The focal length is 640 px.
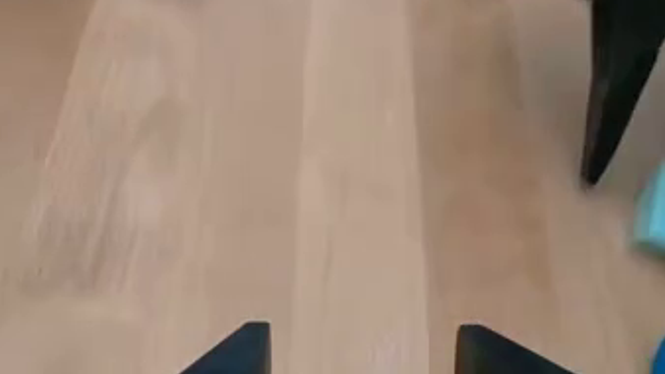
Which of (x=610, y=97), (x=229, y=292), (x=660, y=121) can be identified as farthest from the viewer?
(x=660, y=121)

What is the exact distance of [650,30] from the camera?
22.3 cm

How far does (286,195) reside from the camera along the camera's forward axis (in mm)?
238

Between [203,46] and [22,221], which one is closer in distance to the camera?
[22,221]

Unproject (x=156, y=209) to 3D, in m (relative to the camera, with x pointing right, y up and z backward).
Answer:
(-0.063, -0.008, -0.227)

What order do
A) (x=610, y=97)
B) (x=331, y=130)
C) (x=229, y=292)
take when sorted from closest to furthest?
(x=229, y=292) < (x=610, y=97) < (x=331, y=130)

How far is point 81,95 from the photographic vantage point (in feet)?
0.83

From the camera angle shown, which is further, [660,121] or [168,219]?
[660,121]

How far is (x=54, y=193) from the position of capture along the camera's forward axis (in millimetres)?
226

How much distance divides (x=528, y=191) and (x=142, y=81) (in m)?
0.16

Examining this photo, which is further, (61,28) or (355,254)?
(61,28)

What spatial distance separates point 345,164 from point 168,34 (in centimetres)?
9.8

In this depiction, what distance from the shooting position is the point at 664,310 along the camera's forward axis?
231mm

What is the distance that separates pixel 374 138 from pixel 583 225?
0.09 metres

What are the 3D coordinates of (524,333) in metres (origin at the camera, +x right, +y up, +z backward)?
(0.066, -0.051, -0.219)

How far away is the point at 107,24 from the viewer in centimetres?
27.7

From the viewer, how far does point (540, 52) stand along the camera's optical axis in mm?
302

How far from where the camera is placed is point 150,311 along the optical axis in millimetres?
205

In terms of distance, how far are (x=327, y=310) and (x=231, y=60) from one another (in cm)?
12.0

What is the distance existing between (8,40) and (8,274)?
4.33 inches

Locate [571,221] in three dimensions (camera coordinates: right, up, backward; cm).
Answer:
(9.2, -1.4, -24.9)

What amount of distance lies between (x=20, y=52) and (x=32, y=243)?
0.301 ft

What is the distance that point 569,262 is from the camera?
0.24 meters
